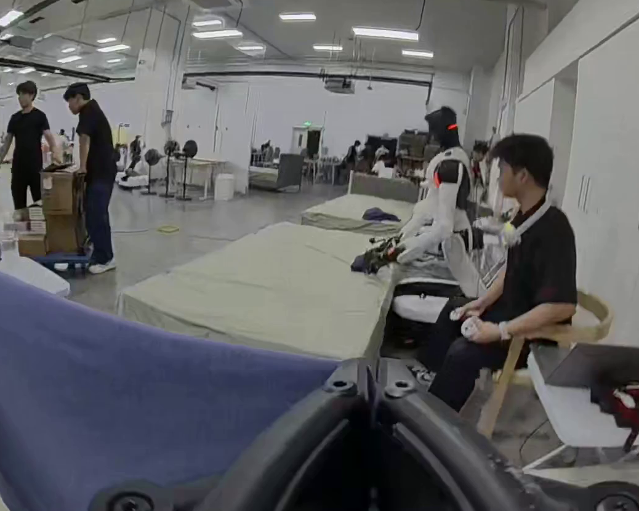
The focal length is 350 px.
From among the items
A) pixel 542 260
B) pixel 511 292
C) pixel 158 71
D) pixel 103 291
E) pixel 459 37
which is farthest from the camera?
pixel 158 71

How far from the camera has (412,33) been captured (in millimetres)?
5009

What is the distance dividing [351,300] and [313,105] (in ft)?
21.449

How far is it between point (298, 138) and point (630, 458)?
7696 mm

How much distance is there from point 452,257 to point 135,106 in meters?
8.097

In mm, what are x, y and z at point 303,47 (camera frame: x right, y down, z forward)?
(-540, -4807, 7224)

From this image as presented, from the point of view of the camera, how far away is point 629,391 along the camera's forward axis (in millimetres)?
616

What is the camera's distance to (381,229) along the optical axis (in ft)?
10.947

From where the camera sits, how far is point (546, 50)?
9.876 feet

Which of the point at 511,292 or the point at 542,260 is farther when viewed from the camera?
the point at 511,292

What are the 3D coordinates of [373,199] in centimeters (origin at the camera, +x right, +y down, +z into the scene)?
(79.0, -83.0, 506.6)

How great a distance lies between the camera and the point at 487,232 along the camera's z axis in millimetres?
2038

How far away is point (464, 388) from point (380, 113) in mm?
6828

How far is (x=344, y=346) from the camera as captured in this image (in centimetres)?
127.4

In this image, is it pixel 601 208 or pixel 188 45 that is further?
pixel 188 45

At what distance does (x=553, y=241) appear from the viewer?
1.011m

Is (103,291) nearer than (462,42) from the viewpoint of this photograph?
Yes

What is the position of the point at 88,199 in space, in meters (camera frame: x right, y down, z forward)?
(-1.996, -0.405, 2.592)

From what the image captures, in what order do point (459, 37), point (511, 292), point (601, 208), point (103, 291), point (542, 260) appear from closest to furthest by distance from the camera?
point (542, 260), point (511, 292), point (601, 208), point (103, 291), point (459, 37)

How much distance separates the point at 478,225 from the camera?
199.2cm

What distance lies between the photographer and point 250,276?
1.867m

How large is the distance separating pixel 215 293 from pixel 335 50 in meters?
7.297

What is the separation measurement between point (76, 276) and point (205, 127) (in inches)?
198.61
